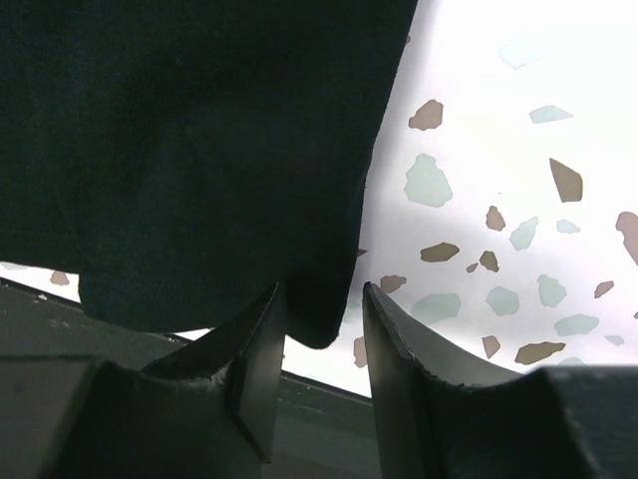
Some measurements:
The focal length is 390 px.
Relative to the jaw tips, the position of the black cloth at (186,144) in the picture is higher.
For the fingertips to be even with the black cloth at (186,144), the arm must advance 2.5 cm.
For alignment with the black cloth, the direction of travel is left.
